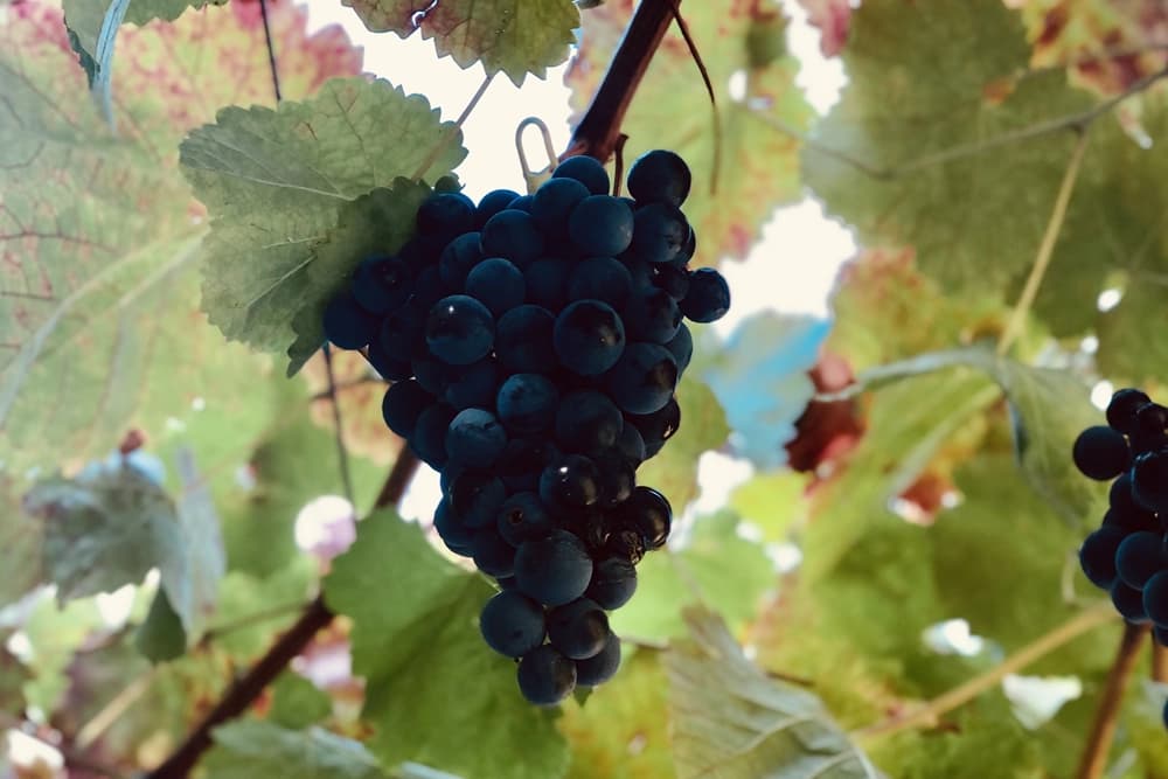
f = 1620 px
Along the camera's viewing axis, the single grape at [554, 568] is 329 millimetres out.
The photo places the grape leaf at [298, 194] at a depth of 383 millimetres.
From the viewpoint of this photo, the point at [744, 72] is 568 millimetres away.
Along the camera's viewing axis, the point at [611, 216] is 350 millimetres out.
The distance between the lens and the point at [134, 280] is 494 millimetres.
